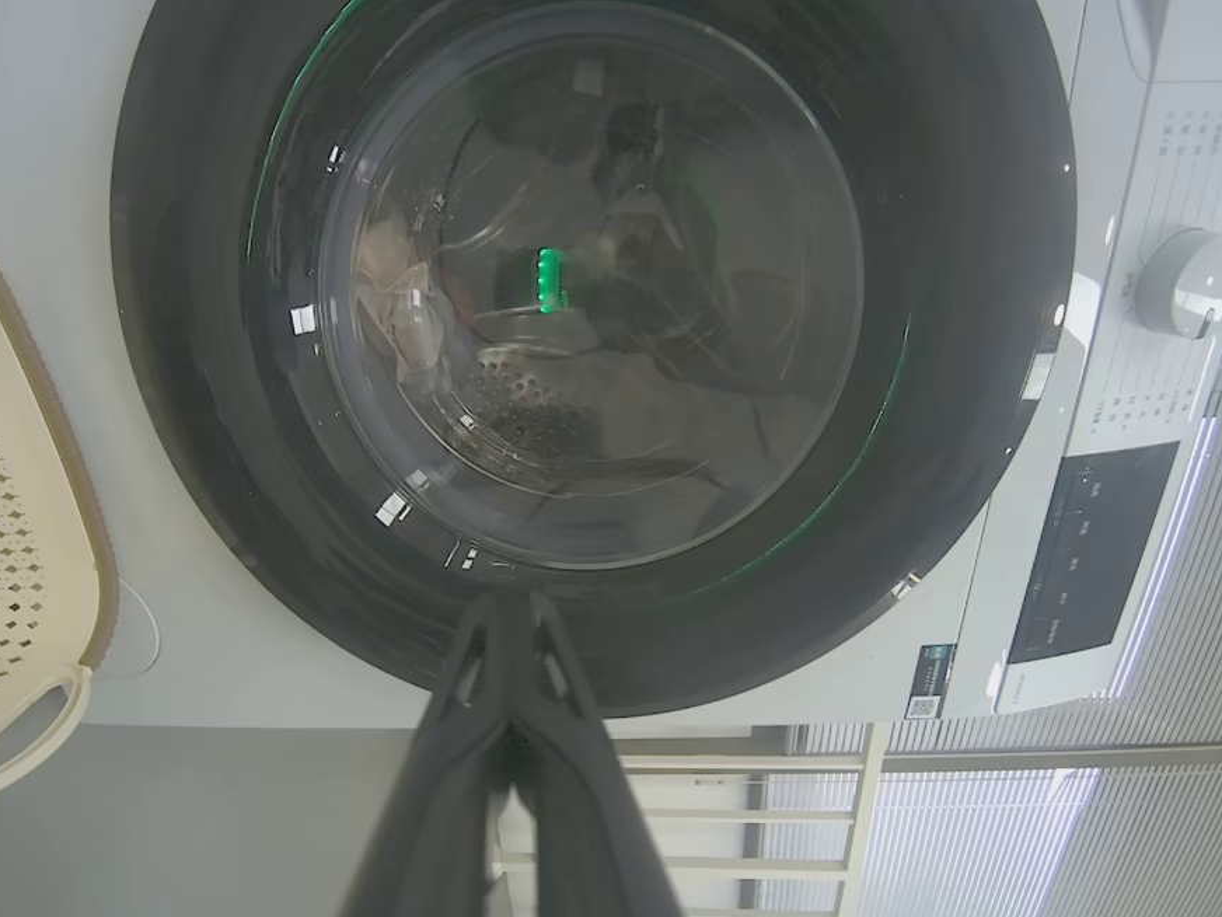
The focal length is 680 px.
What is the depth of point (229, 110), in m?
0.322
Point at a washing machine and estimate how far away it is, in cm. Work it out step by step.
Location: (688, 311)
Edge pixels: (132, 364), (1218, 364)
Size in pixels = 1218 − 132 = 1086 px
True size ≈ 61.9 cm
Depth = focal length × true size ÷ size in pixels = 680 × 61.9 ÷ 1086 = 38.8 cm
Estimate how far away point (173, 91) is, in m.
0.317
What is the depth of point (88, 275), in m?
0.393
